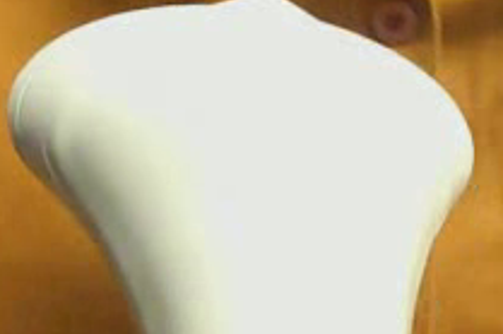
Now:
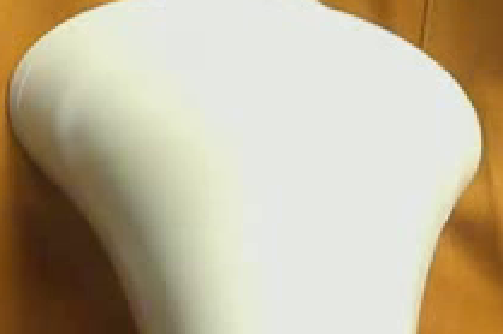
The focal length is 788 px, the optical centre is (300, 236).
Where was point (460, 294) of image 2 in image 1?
hidden
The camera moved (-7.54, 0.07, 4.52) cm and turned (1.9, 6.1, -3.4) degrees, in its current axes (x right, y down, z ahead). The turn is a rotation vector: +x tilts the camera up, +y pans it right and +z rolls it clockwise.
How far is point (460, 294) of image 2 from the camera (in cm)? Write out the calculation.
Match in image 1: hidden, so can't triangulate
Depth ≈ 20.3 cm
